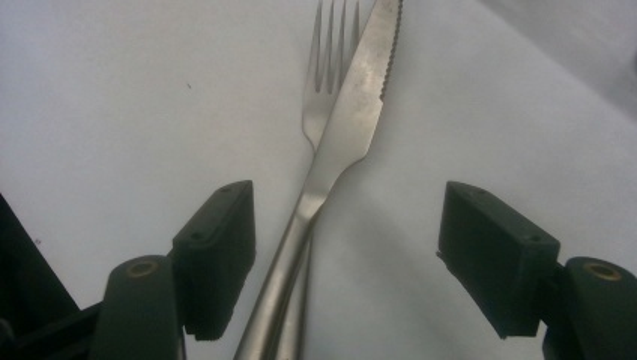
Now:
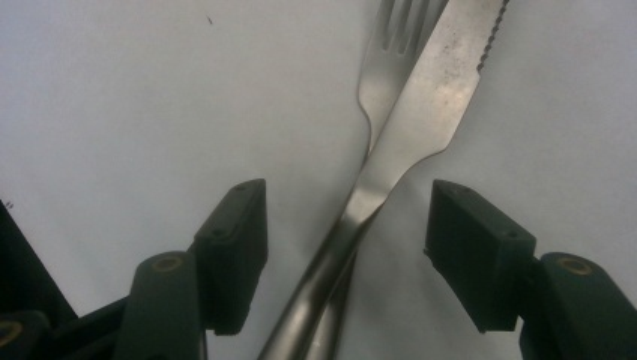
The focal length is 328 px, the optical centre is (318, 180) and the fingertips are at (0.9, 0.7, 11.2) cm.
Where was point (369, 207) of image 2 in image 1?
[314, 206]
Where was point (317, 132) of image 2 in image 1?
[274, 157]
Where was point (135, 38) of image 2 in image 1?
[132, 103]
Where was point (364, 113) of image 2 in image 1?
[308, 139]
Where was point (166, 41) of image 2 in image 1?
[156, 103]
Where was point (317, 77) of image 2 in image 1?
[271, 117]
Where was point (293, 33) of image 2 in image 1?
[251, 88]
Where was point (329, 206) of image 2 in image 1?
[286, 211]
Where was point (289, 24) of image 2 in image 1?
[248, 82]
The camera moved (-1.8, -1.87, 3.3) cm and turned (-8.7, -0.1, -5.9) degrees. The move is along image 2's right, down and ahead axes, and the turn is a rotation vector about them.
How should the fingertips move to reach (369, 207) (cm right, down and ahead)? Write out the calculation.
Match in image 1: (314, 206)
Lens distortion: small
Without the rotation = (314, 206) rotated by (8.7, 0.1, 5.9) degrees = (314, 156)
Disparity in x = 314 - 369 = -55 px
Pixels from centre = 314 - 318 = -4 px
Depth = (focal length × move right - pixels from centre × move ahead) / disparity = (328 × (-1.8) - (-4) × 3.3) / (-55) = (-590.4 - (-13.2)) / (-55) = -577.2 / (-55) = 10.5 cm
Right of the camera = (x - centre x) × depth / focal length = (369 - 318) × 10.5 / 328 = 1.6 cm
Down from the camera = (y - centre y) × depth / focal length = (207 - 180) × 10.5 / 328 = 0.9 cm
From the fingertips = (right, down, depth) - fingertips = (1.6, 0.9, 10.5) - (0.9, 0.7, 11.2) = (0.7, 0.2, -0.7) cm
Between the fingers? yes
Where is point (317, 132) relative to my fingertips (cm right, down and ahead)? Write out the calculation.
Match in image 1: (274, 157)
Lens distortion: small
Without the rotation = (274, 157) rotated by (8.7, 0.1, 5.9) degrees = (279, 102)
Disparity in x = 279 - 317 = -38 px
Pixels from centre = 279 - 318 = -39 px
Depth = (focal length × move right - pixels from centre × move ahead) / disparity = (328 × (-1.8) - (-39) × 3.3) / (-38) = (-590.4 - (-128.7)) / (-38) = -461.7 / (-38) = 12.2 cm
Right of the camera = (x - centre x) × depth / focal length = (317 - 318) × 12.2 / 328 = 0.0 cm
Down from the camera = (y - centre y) × depth / focal length = (132 - 180) × 12.2 / 328 = -1.8 cm
From the fingertips = (right, down, depth) - fingertips = (0.0, -1.8, 12.2) - (0.9, 0.7, 11.2) = (-0.9, -2.5, 1.0) cm
Between the fingers? no
